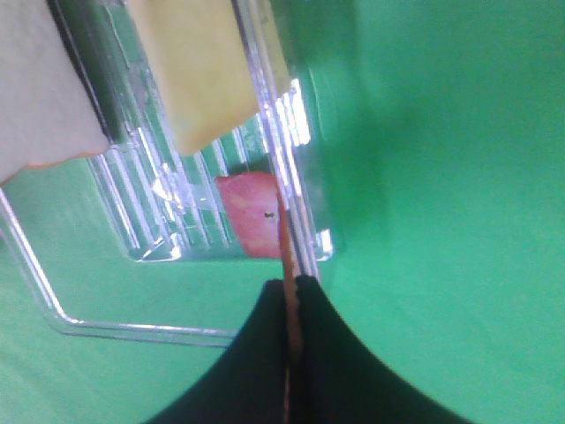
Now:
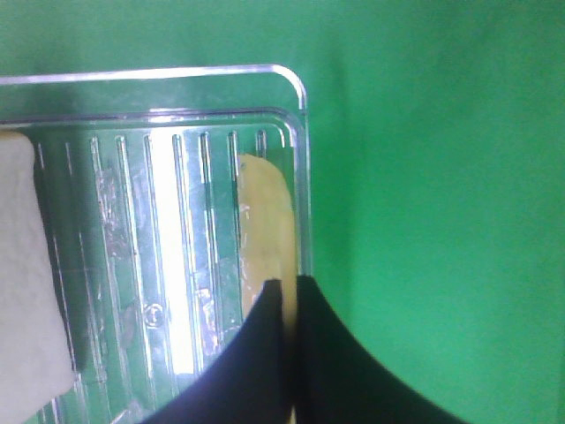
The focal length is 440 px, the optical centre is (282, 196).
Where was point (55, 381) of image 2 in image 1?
[81, 128]
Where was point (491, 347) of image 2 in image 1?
[559, 53]
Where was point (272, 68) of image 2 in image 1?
out of view
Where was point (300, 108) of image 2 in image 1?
out of view
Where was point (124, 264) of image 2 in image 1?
[126, 15]
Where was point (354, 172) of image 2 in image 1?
out of view
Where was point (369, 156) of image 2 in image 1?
out of view
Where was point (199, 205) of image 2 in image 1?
out of view
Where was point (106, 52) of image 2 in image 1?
out of view
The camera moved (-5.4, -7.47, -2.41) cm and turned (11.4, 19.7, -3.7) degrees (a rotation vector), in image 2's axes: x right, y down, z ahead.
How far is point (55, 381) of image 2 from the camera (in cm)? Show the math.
Same point in image 1: (81, 128)
Lens distortion: small
Without the rotation = (81, 128) rotated by (-11.4, -19.7, 3.7) degrees = (-137, 189)
Disparity in x = -137 - 55 = -192 px
Pixels from centre = -137 - 282 = -419 px
Depth = (focal length * move right - pixels from centre * move ahead) / disparity = (440 * (-5.4) - (-419) * (-2.41)) / (-192) = (-2376 - 1009.79) / (-192) = -3385.79 / (-192) = 17.6 cm
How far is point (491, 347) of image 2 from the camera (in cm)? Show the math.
Same point in image 1: (559, 53)
Lens distortion: small
Without the rotation = (559, 53) rotated by (-11.4, -19.7, 3.7) degrees = (378, 169)
Disparity in y = 169 - 347 = -178 px
Pixels from centre = 169 - 196 = -27 px
Depth = (focal length * move down - pixels from centre * move ahead) / disparity = (440 * (-7.47) - (-27) * (-2.41)) / (-178) = (-3286.8 - 65.07) / (-178) = -3351.87 / (-178) = 18.8 cm
